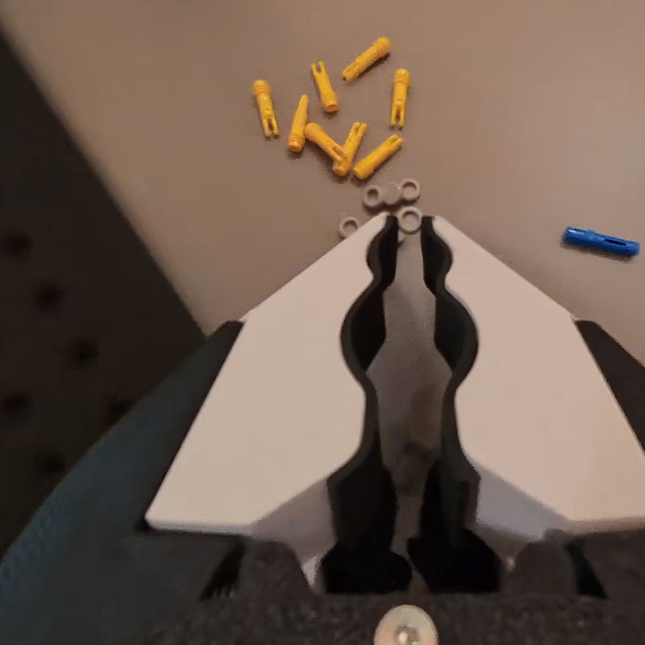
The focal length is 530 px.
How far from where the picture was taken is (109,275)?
180 mm

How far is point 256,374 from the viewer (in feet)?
0.292

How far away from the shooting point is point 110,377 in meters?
0.172

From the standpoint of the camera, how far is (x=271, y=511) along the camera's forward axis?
0.069m

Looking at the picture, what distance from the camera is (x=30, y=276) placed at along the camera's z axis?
0.596 feet

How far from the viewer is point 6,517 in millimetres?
172

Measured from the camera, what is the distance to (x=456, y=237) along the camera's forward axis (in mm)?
116

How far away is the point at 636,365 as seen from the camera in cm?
7.9

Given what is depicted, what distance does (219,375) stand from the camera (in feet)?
0.294

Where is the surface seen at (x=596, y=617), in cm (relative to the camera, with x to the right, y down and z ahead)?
(2.7, 2.8, 5.0)
